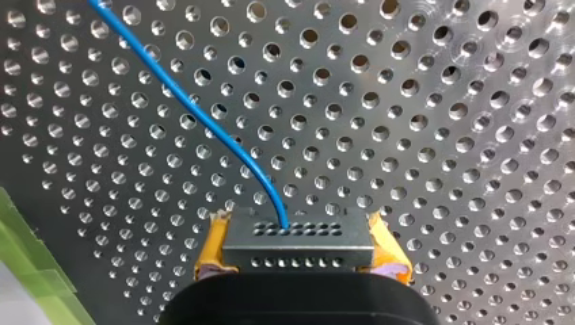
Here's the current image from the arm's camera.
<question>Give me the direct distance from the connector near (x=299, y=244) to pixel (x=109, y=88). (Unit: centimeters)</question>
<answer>Straight line: 17.2cm.</answer>
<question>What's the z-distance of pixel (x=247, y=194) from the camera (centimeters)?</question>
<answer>Maybe 25.2cm.</answer>
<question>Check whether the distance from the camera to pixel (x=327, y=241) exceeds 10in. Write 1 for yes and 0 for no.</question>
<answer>0</answer>
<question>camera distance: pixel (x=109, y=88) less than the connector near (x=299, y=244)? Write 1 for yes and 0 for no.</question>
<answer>0</answer>
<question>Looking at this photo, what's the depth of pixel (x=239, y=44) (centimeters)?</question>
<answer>I'd say 20.7cm.</answer>
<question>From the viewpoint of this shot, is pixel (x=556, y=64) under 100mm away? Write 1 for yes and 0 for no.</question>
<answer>0</answer>
